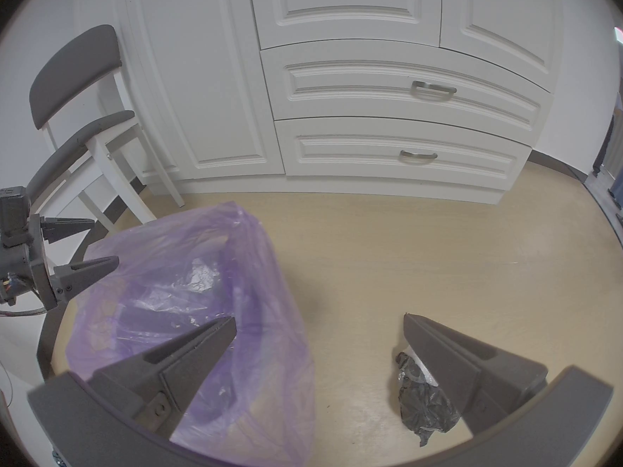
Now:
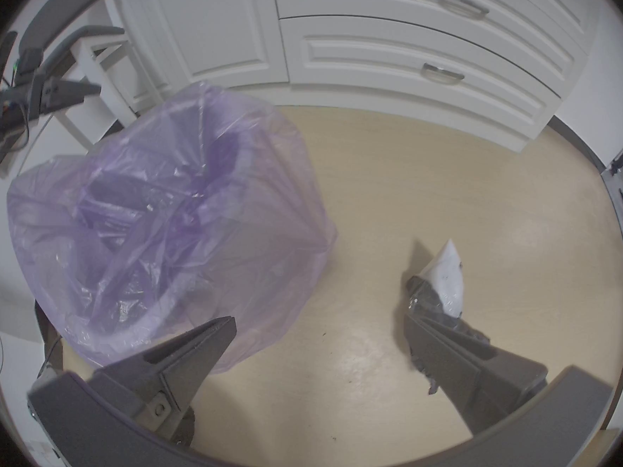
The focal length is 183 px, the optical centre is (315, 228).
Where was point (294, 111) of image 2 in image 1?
[290, 199]
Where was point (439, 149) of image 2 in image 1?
[420, 224]
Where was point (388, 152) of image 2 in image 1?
[375, 236]
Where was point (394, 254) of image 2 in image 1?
[384, 333]
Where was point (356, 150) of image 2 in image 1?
[347, 238]
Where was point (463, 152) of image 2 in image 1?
[442, 221]
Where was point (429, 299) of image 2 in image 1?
[413, 372]
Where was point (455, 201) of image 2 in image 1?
[438, 274]
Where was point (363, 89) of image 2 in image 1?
[349, 177]
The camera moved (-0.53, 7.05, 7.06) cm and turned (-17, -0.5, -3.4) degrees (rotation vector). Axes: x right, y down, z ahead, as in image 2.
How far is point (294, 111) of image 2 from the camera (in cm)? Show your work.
Match in image 1: (290, 199)
Lens distortion: too large to triangulate
Estimated depth ~ 50.0 cm
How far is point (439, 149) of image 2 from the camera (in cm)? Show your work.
Match in image 1: (420, 224)
Lens distortion: too large to triangulate
Estimated depth ~ 40.6 cm
